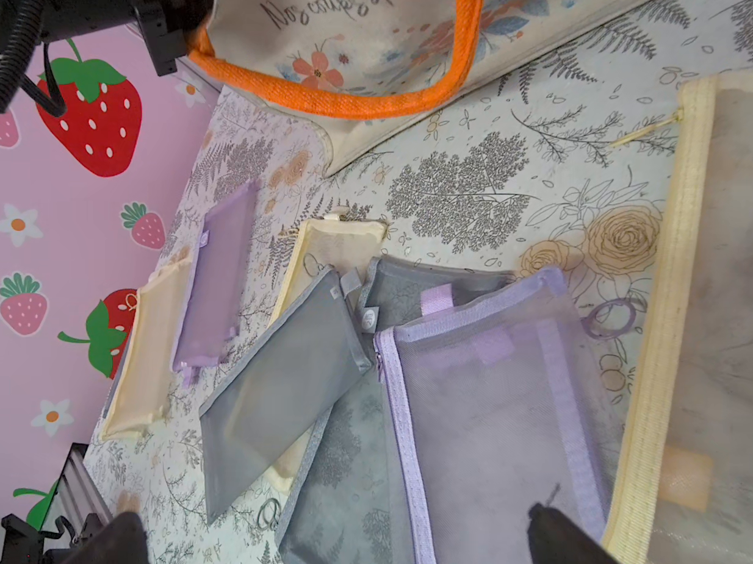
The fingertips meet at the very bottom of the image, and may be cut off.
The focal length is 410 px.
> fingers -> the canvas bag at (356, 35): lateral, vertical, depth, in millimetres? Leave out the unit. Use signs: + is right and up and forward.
(+10, +112, +214)
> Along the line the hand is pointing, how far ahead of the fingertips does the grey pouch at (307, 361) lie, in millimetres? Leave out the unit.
250
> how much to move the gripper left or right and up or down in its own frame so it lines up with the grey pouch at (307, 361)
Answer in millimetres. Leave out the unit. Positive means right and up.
(-28, -122)
